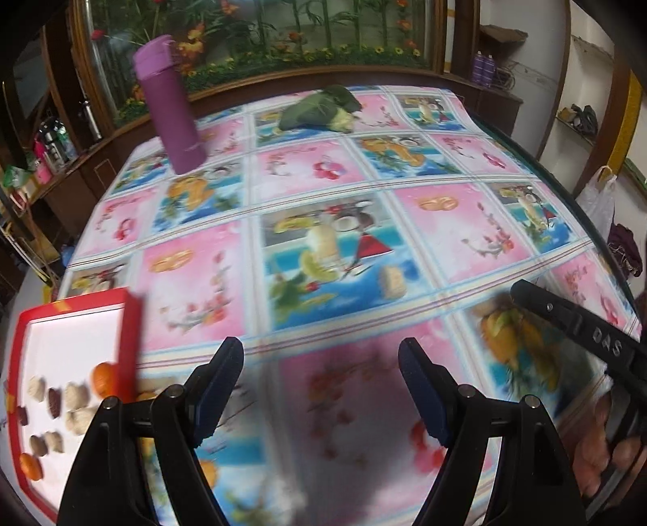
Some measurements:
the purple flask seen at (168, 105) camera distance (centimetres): 22.7
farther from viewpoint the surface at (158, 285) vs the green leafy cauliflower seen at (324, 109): green leafy cauliflower seen at (324, 109)
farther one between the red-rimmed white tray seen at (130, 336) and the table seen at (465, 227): table
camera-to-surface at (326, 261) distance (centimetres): 20.1
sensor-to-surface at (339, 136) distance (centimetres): 33.5
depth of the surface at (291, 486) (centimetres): 10.7
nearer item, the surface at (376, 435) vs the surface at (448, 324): surface at (376, 435)
